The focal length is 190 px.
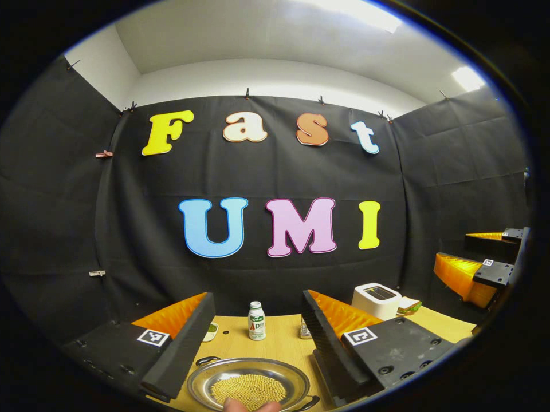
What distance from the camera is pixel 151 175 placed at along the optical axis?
828mm

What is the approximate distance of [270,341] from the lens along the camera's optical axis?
51.0cm

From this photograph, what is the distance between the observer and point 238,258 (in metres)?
0.84

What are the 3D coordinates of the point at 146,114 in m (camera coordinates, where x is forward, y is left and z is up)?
(0.870, 0.850, 0.724)

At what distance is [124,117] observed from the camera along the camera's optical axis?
82.3 centimetres

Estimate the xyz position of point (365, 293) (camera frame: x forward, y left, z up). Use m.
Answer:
(0.578, -0.366, -0.382)

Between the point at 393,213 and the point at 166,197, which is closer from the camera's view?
the point at 166,197

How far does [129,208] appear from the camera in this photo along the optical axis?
0.74 m

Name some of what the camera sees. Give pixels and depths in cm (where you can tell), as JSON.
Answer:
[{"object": "wooden table", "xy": [280, 344], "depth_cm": 49.1}, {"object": "small bottle", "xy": [256, 321], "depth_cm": 51.8}, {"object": "white toaster", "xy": [377, 299], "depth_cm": 50.7}, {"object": "pot", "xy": [250, 384]}]

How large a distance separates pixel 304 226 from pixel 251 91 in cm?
106.5

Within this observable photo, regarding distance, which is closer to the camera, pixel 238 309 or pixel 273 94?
pixel 238 309

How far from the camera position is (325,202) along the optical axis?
3.088 feet

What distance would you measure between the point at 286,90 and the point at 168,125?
852mm

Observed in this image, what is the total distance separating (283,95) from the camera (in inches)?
42.12

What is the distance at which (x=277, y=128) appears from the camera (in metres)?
0.97

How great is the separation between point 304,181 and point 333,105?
0.72 meters

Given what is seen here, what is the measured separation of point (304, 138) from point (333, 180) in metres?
0.32

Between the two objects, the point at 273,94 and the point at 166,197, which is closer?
the point at 166,197
